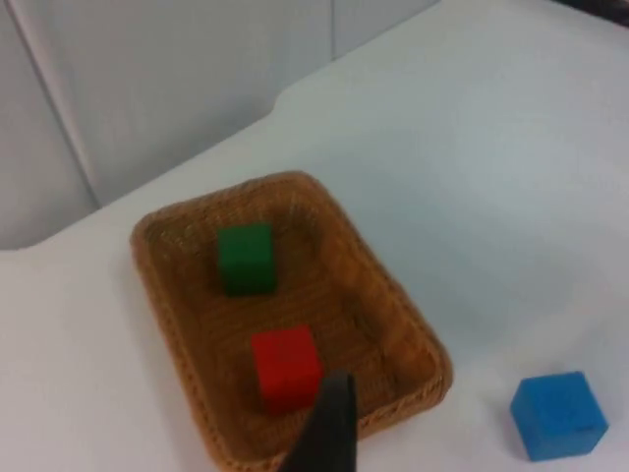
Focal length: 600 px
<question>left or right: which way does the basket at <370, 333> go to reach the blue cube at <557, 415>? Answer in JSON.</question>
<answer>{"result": "right"}</answer>
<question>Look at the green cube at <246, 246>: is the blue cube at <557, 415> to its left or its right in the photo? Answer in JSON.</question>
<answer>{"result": "right"}</answer>
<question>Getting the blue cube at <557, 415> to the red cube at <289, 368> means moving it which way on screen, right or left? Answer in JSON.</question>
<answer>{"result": "left"}</answer>
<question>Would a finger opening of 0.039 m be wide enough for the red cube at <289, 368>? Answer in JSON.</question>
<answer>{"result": false}</answer>
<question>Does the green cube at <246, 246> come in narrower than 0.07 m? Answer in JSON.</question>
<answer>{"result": true}</answer>
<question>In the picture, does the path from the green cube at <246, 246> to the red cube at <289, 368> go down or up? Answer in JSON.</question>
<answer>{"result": "down"}</answer>
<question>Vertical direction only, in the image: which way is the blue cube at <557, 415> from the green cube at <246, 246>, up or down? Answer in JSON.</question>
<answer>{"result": "down"}</answer>
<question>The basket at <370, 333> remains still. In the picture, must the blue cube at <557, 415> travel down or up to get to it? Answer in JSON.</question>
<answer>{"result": "up"}</answer>
